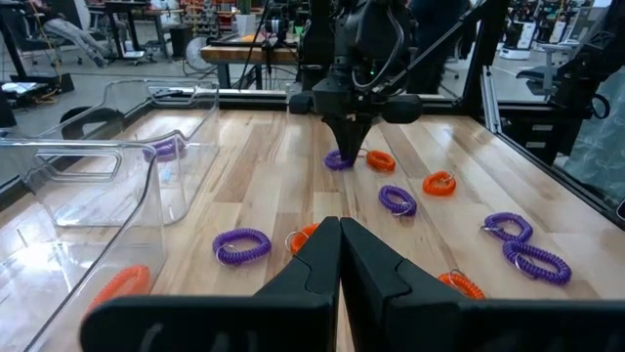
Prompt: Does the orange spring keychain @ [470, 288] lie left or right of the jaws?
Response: right

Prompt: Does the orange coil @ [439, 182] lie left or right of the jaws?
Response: right

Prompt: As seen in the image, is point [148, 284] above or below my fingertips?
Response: below

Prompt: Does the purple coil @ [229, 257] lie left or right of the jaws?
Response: left

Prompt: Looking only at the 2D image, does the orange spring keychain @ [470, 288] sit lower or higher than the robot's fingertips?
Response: lower

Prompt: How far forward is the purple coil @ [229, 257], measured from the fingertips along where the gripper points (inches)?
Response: 6.1

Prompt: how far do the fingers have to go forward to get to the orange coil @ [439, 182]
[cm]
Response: 31.0

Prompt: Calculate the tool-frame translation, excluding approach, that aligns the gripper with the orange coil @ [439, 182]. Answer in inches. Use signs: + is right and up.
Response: (6.3, -3.8)

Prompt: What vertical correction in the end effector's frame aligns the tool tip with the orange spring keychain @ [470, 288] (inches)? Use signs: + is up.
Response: -4.8

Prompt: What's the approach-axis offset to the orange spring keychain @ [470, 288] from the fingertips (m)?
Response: 0.122

